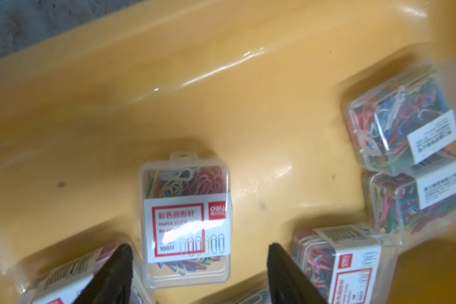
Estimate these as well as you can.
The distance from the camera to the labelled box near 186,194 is 12 centimeters.
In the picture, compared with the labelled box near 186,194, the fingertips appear lower.
